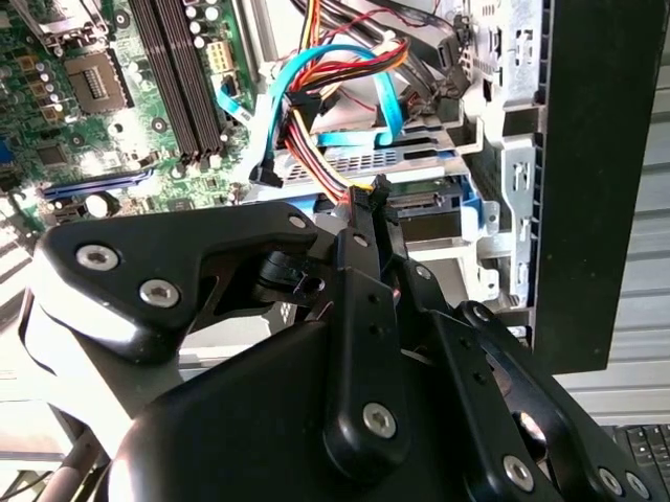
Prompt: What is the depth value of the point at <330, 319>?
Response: 0.090 m

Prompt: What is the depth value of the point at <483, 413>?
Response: 0.077 m

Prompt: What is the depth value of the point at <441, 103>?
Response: 0.269 m

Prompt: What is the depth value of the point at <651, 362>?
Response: 0.409 m

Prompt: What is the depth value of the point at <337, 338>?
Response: 0.082 m

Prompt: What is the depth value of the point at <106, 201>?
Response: 0.355 m

